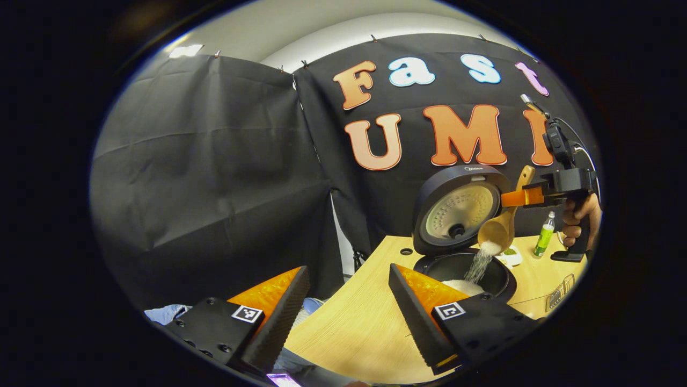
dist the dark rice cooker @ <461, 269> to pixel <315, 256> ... 0.832m
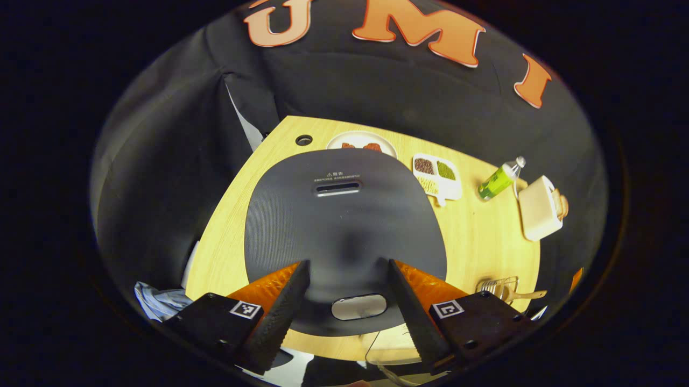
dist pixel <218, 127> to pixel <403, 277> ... 0.975m
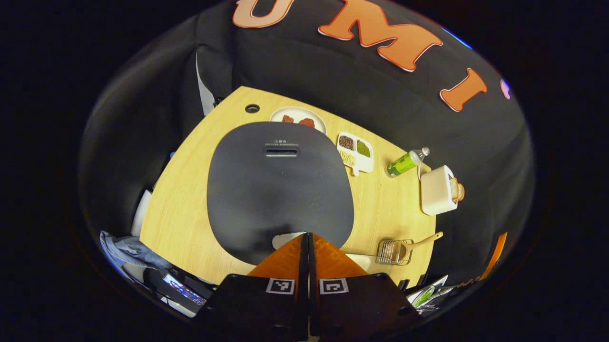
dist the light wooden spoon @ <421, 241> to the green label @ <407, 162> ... 0.314m
